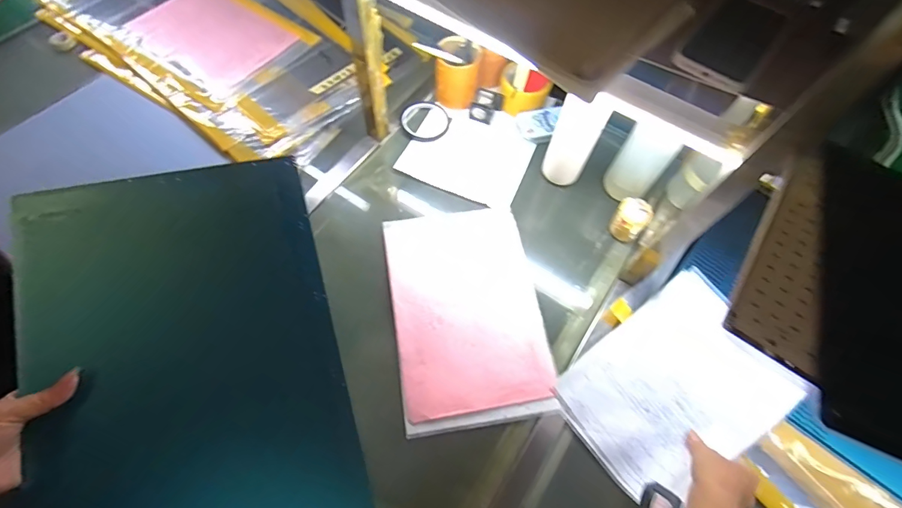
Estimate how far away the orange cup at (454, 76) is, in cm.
77.7
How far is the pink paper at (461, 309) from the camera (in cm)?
62.5
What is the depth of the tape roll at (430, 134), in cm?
78.6
